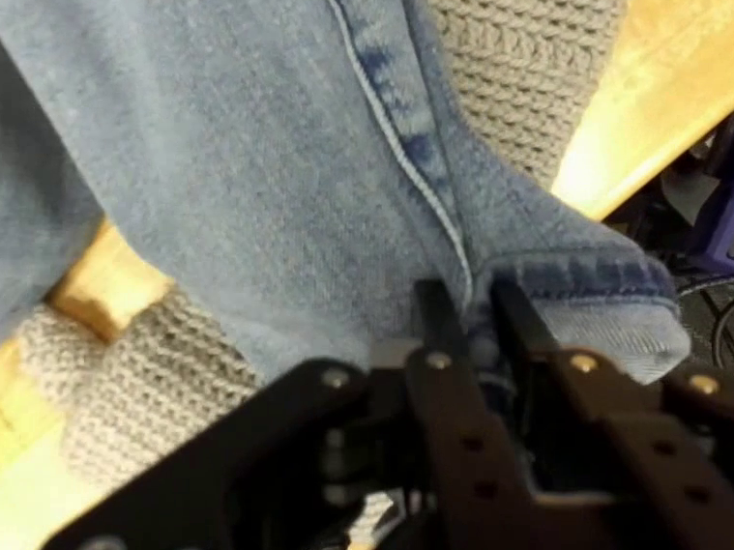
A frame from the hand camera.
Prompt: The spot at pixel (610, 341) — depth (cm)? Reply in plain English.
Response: Along the camera's viewing axis, the spot at pixel (610, 341) is 16.2 centimeters out.

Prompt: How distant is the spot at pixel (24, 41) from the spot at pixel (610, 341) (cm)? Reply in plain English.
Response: Measured in 3D, the distance from the spot at pixel (610, 341) to the spot at pixel (24, 41) is 15.7 centimeters.

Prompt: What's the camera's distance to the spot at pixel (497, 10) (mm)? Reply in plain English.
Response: The spot at pixel (497, 10) is at a depth of 262 millimeters.

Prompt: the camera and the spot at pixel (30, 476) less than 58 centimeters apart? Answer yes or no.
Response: yes

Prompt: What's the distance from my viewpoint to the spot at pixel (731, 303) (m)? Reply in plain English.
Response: From the lens, the spot at pixel (731, 303) is about 0.390 meters away.

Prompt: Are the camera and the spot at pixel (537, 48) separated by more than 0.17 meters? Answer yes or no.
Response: yes

